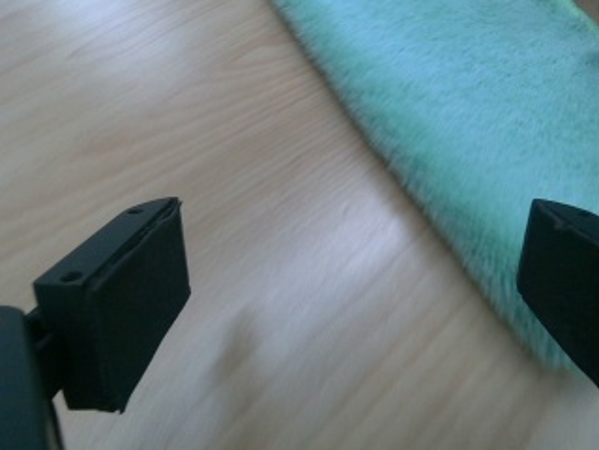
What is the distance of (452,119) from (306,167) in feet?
0.213

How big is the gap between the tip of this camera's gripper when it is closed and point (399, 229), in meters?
0.039

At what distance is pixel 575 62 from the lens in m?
0.177

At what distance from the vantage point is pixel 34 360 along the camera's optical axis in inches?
2.36

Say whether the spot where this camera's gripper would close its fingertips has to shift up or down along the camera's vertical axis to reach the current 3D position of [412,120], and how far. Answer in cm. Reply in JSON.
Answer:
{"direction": "up", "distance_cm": 4.5}

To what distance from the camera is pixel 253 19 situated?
7.87 inches

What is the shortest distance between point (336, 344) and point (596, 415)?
8.1 cm

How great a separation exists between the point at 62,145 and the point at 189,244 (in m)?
0.072

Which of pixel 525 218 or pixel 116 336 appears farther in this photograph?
pixel 525 218

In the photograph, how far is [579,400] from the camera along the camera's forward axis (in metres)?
0.117

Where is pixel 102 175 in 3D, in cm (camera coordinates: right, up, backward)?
(-7.6, 1.9, -16.2)

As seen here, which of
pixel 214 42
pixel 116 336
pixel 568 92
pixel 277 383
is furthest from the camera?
pixel 214 42

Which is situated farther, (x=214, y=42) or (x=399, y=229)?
(x=214, y=42)

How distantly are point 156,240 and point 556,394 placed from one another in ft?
0.402

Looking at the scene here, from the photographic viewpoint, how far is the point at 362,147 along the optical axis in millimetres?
162

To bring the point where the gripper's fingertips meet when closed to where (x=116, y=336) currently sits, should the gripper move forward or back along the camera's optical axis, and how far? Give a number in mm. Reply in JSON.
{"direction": "back", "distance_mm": 37}

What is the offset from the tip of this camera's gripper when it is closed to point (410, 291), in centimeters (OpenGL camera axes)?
(2.0, -2.0, -2.4)

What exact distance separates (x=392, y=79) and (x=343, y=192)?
0.199 feet

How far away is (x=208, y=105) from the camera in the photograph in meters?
0.176

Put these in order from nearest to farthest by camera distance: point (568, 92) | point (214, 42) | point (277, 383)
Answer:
point (277, 383) → point (568, 92) → point (214, 42)

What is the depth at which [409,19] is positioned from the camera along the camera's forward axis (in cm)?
19.3

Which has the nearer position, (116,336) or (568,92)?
(116,336)

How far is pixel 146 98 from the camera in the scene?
0.588 feet

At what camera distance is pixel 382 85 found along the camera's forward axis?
0.174 metres

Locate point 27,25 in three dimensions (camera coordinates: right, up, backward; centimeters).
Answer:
(-13.1, 9.6, -20.4)

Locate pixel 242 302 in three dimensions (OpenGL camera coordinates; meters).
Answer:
(-0.019, -0.026, -0.136)

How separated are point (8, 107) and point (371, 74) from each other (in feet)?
0.511
